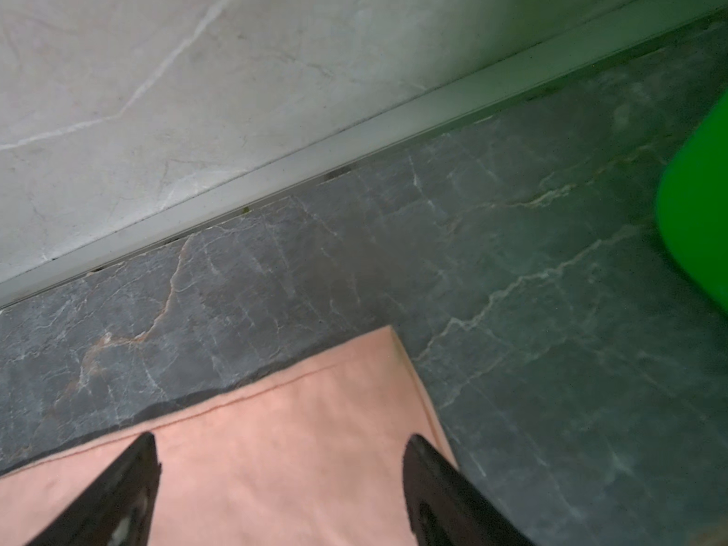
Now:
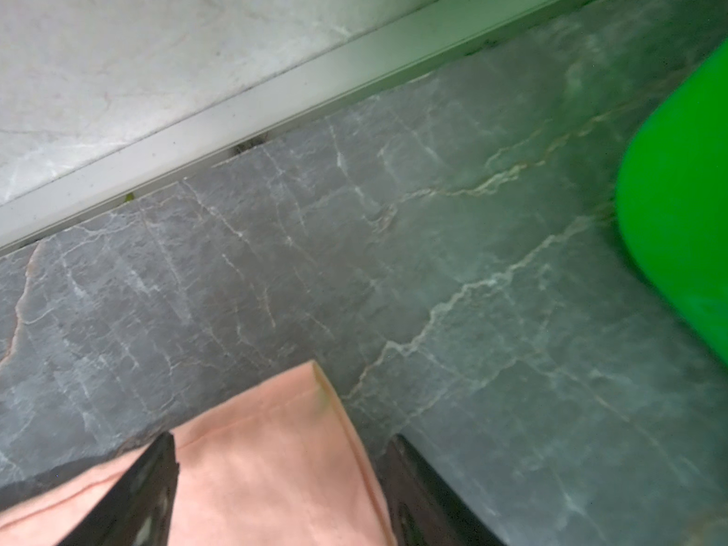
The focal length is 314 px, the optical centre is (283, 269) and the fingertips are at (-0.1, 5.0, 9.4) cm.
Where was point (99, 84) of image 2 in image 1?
[243, 130]
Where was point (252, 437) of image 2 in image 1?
[338, 382]
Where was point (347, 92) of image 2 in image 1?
[422, 132]
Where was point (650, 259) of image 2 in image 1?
[686, 257]
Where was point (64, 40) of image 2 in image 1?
[231, 103]
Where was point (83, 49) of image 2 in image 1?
[240, 108]
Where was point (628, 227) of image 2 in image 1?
[666, 232]
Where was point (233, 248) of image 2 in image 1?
[329, 244]
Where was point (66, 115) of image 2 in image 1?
[217, 150]
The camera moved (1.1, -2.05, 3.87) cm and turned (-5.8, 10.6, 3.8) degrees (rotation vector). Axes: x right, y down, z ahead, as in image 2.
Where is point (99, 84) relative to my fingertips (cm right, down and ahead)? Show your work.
Same point in image 1: (243, 130)
Lens distortion: small
Without the rotation = (243, 130) rotated by (5.8, -10.6, -3.8) degrees = (167, 88)
Shift in x = 167 - 99 = 68 px
Pixels from centre = 167 - 283 = -116 px
Depth = (focal length · move right - pixels from centre · move ahead) / shift = (314 · 1.1 - (-116) · 3.87) / 68 = (345.4 - (-448.92)) / 68 = 794.32 / 68 = 11.7 cm
Right of the camera ≈ -6.8 cm
Down from the camera ≈ -6.5 cm
Offset = (right, down, depth) - fingertips = (-6.8, -6.5, 11.7) - (-0.1, 5.0, 9.4) = (-6.7, -11.5, 2.3) cm
If I closed now, would that point be between the fingertips? no
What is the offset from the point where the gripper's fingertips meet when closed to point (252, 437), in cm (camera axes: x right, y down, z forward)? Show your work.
Same point in image 1: (338, 382)
Lens distortion: small
Without the rotation = (338, 382) rotated by (5.8, -10.6, -3.8) degrees = (285, 344)
Shift in y = 344 - 437 = -93 px
Pixels from centre = 344 - 269 = 75 px
Depth = (focal length · move down - pixels from centre · move ahead) / shift = (314 · (-2.05) - 75 · 3.87) / (-93) = (-643.7 - 290.25) / (-93) = -933.95 / (-93) = 10.0 cm
Right of the camera ≈ -1.0 cm
Down from the camera ≈ 5.0 cm
Offset = (right, down, depth) - fingertips = (-1.0, 5.0, 10.0) - (-0.1, 5.0, 9.4) = (-0.9, 0.0, 0.6) cm
If I closed now, would that point be between the fingertips? maybe
